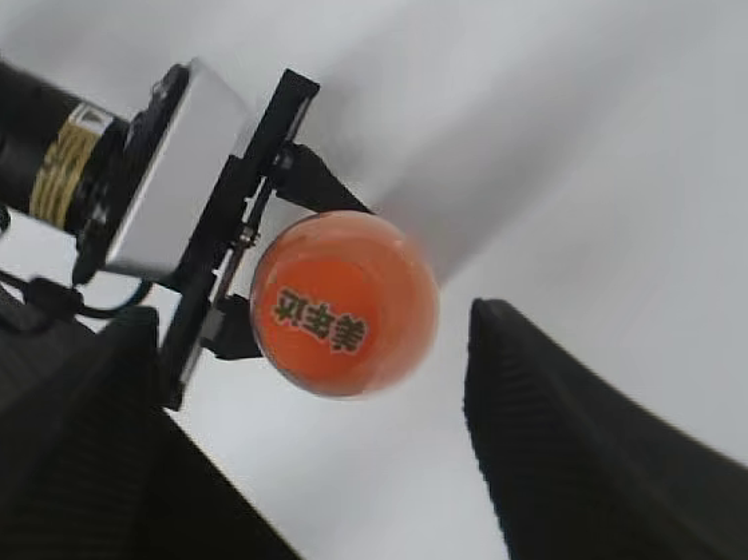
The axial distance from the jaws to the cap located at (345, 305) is 2.8 cm.
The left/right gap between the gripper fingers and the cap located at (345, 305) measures 0.7 cm right.
